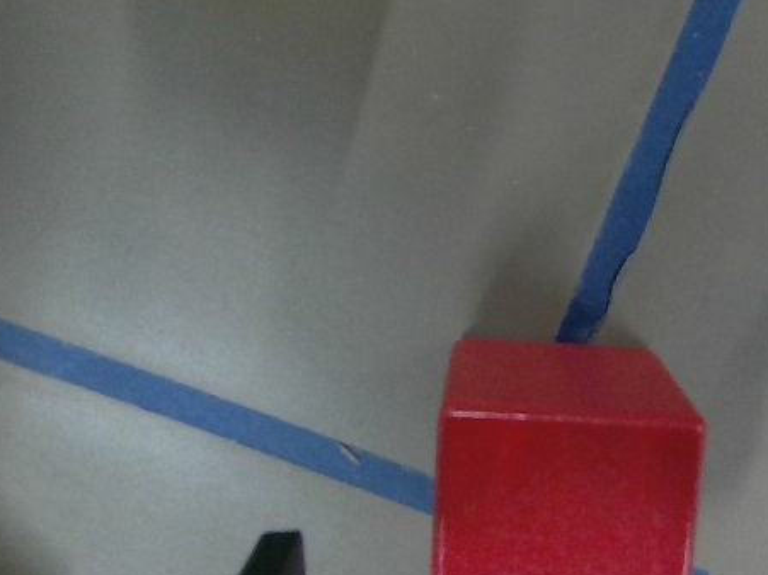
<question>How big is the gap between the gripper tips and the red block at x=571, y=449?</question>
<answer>Around 2.7 cm.</answer>
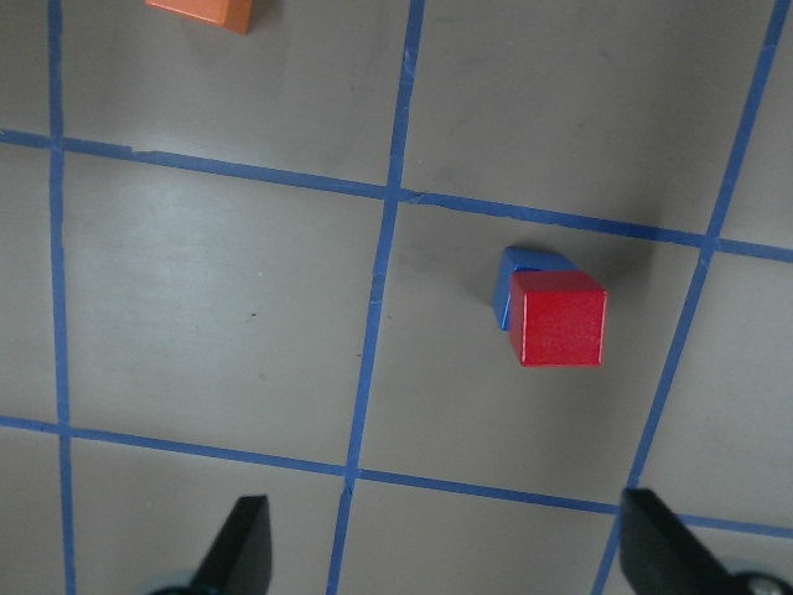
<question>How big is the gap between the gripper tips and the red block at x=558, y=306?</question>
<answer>Around 20.6 cm.</answer>
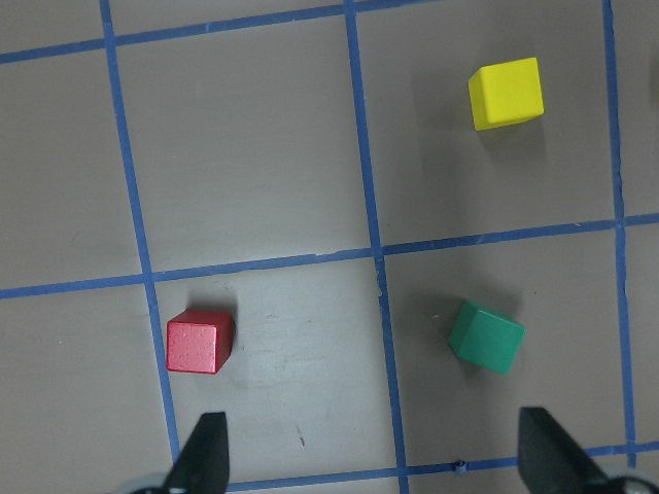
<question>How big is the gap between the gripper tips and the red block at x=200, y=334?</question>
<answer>Around 32.5 cm.</answer>
